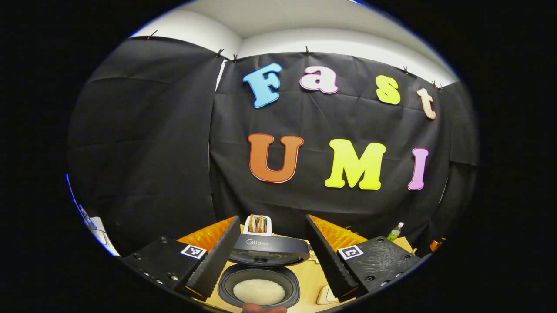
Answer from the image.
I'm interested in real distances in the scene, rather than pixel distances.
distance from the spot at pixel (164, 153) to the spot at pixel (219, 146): 13.5 in
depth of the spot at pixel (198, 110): 26.3 in
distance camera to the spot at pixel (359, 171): 25.3 in
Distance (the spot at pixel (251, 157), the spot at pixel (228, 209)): 16.5 in
